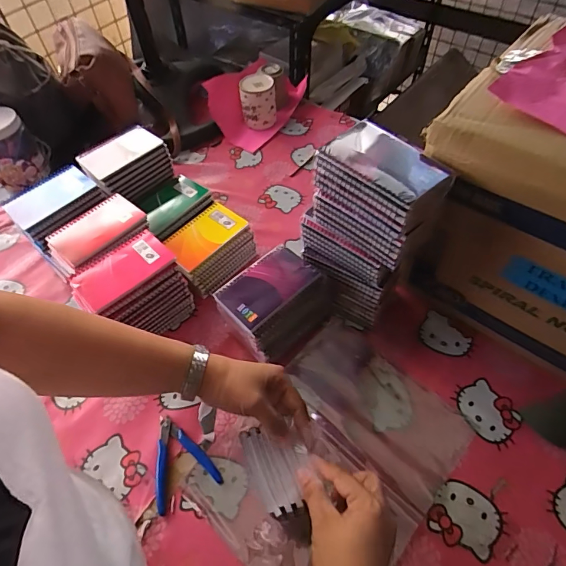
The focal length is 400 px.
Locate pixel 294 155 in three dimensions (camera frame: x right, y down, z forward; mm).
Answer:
(25, -280, 888)

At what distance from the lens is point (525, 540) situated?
18.46 inches

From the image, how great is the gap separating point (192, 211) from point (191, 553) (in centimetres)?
51.4

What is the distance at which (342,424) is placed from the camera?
1.837 ft

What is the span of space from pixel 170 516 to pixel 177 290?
11.85 inches

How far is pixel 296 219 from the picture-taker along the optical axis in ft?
2.558

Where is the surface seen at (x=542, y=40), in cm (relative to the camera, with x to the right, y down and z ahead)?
(32.8, -30.6, 51.1)

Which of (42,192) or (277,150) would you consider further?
(277,150)

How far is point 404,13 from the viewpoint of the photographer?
4.953 feet

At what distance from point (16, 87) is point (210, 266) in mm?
542

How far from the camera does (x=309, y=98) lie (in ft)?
3.480

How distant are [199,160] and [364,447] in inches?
26.90

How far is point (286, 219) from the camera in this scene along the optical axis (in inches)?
30.91

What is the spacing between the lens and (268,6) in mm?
930

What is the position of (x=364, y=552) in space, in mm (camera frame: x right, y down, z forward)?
(63, 210, 315)

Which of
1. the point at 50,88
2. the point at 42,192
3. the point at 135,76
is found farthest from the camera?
the point at 135,76

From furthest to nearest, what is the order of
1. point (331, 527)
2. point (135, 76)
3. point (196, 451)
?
point (135, 76)
point (196, 451)
point (331, 527)

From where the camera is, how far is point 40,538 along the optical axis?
0.601 ft

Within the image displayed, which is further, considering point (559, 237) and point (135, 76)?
point (135, 76)

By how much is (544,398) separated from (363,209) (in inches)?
14.60

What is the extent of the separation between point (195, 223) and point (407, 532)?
0.536 meters

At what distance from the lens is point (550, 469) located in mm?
510

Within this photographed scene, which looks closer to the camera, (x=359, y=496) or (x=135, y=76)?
(x=359, y=496)
